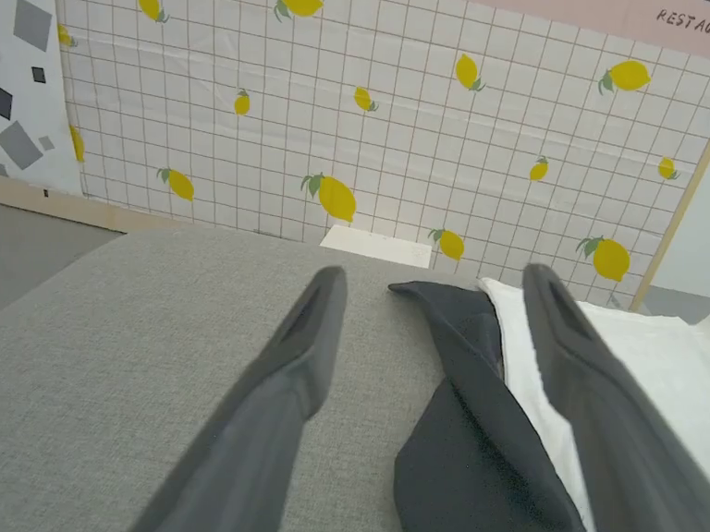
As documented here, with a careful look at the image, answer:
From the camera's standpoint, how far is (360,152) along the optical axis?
3.056ft

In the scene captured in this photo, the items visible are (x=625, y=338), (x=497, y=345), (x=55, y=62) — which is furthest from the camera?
(x=55, y=62)

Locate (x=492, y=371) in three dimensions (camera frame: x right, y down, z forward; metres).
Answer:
(0.092, 0.071, 0.299)

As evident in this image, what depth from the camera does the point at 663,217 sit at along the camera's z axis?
845 millimetres

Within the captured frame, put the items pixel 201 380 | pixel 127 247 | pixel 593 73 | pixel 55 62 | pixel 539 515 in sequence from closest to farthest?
pixel 539 515
pixel 201 380
pixel 127 247
pixel 593 73
pixel 55 62

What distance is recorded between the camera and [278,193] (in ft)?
3.352

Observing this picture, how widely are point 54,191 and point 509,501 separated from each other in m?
1.248

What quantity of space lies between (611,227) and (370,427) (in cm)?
81.8

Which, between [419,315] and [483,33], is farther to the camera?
[483,33]

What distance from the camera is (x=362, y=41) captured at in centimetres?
82.6

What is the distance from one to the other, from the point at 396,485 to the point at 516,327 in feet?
0.588

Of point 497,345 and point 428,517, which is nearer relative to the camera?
point 428,517

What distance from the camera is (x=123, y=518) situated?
0.728 ft

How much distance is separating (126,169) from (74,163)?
0.412 feet

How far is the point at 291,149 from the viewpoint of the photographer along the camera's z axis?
96.3cm

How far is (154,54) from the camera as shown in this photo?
0.927 meters

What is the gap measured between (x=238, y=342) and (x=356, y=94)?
673 mm

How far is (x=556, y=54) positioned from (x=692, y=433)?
700 mm

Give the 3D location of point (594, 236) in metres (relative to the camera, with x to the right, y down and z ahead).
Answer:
(0.503, -0.062, 0.898)

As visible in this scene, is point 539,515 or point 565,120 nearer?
point 539,515

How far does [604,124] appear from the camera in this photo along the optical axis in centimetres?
79.3

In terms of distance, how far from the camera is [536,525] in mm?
224

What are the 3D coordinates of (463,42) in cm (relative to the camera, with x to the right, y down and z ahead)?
(19.5, -40.6, 78.8)
